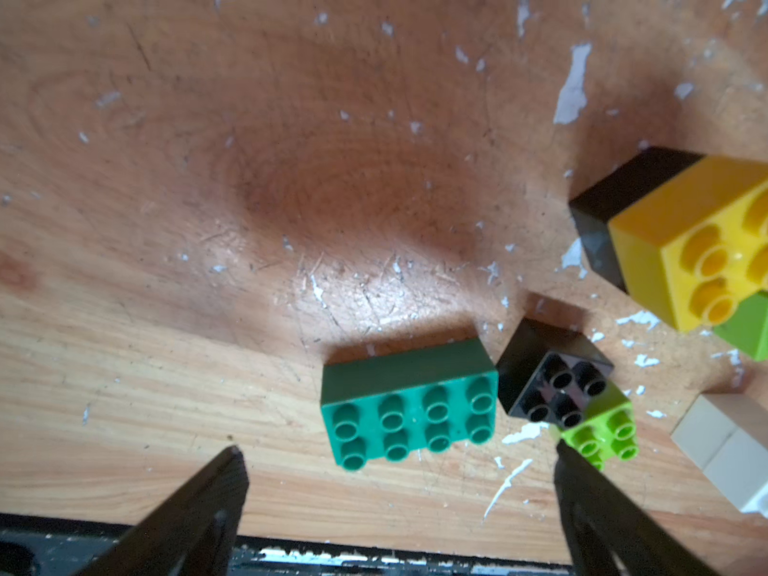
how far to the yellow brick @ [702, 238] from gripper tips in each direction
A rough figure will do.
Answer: Head 3 inches to the right, 2 inches up and 0 inches forward.
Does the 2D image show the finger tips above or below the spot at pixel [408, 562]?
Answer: The finger tips appear above the spot at pixel [408, 562] in the 2D image.
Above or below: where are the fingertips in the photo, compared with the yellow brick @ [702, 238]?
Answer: In the photo, the fingertips are below the yellow brick @ [702, 238].
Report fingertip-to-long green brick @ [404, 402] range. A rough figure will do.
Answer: Distance is 1 inch.
